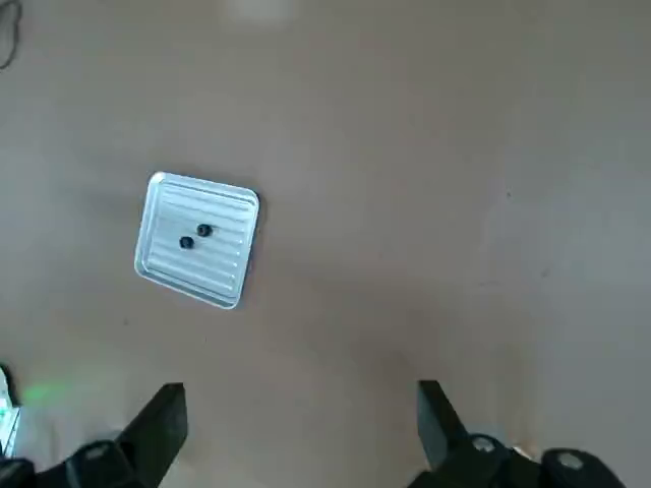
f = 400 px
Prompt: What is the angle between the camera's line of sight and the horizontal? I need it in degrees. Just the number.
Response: 63

